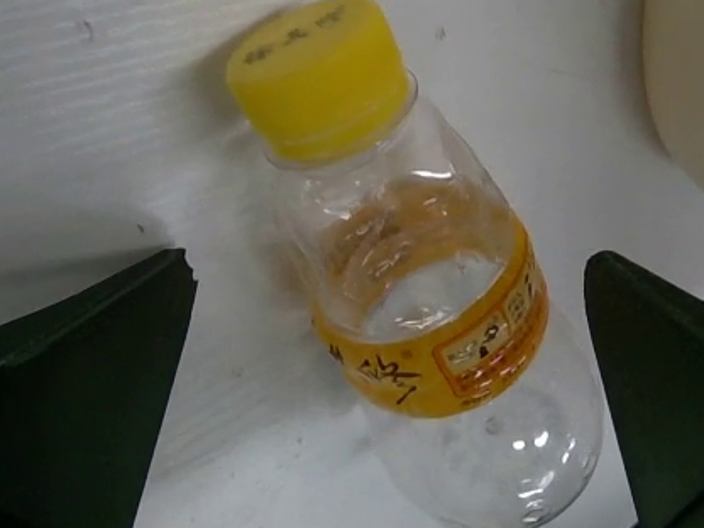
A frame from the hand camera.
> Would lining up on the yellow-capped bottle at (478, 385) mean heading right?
Yep.
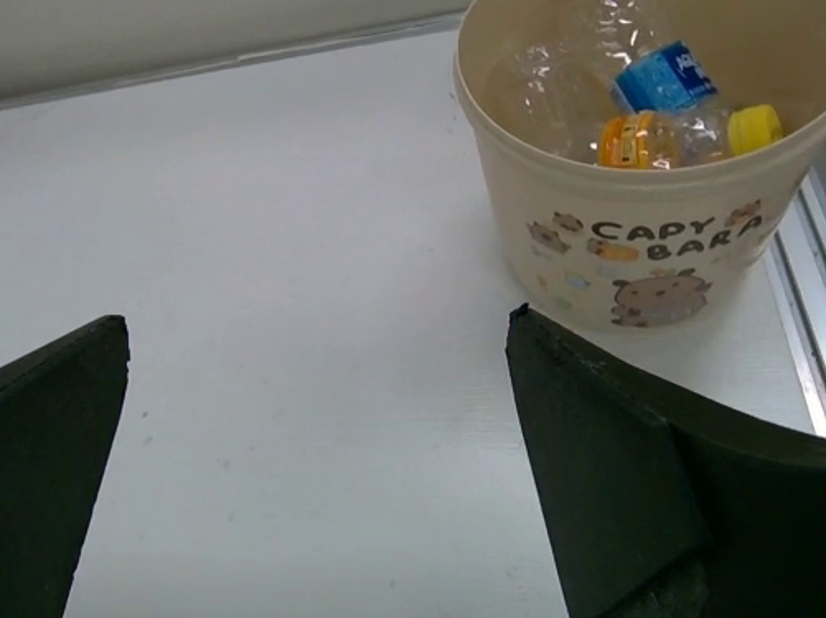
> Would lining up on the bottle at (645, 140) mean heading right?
Yep.
